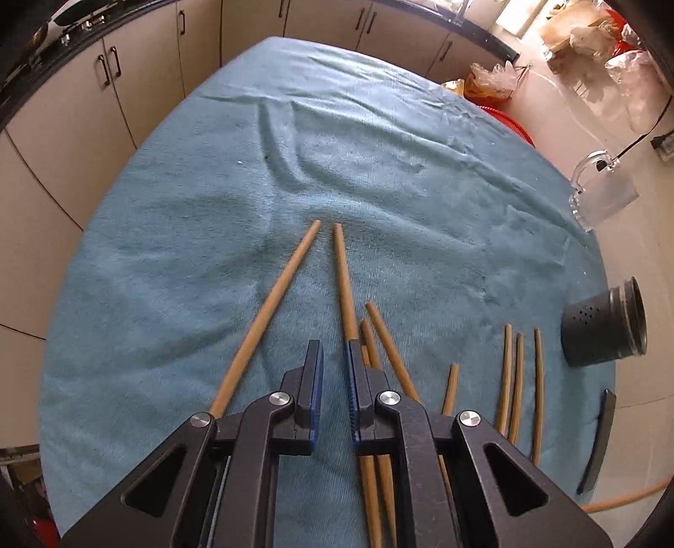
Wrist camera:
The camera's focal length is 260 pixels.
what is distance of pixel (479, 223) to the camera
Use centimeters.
20.4 centimeters or so.
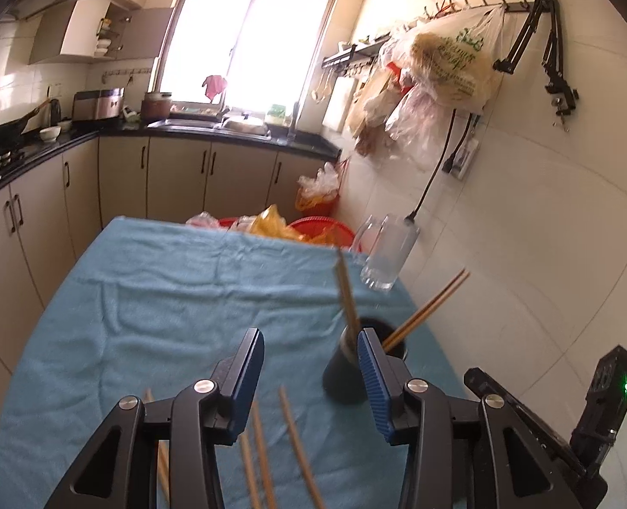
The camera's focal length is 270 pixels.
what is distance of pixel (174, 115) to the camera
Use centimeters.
150.7 centimeters or so.
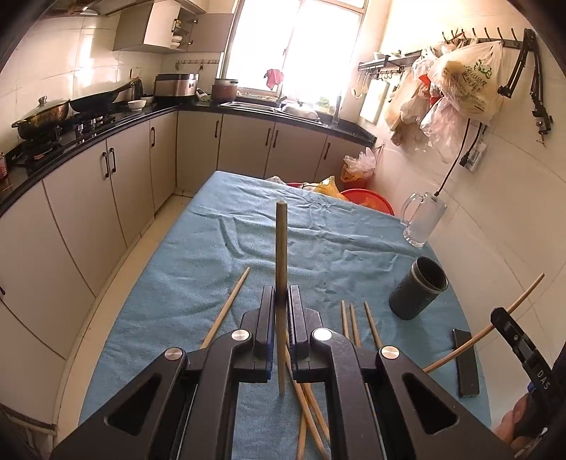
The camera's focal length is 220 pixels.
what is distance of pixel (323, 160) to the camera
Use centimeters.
146.0 centimeters or so.
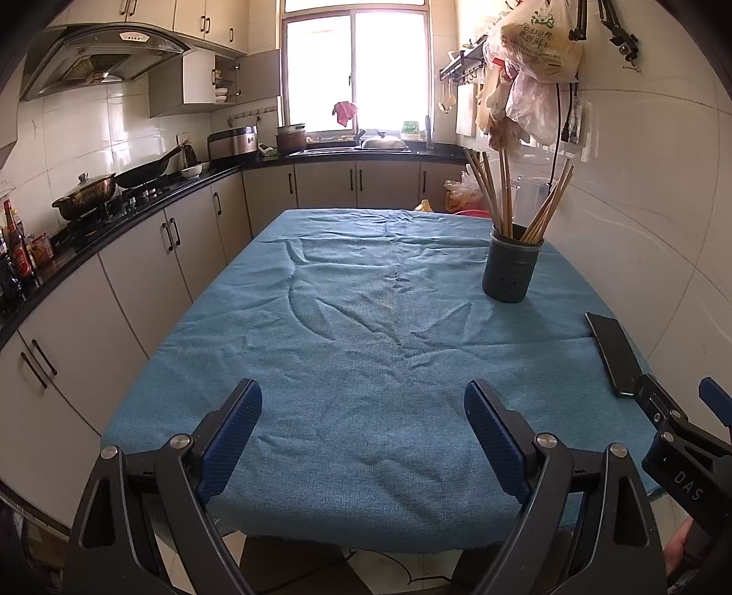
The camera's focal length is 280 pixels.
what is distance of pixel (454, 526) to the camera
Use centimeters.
14.6 centimeters or so.
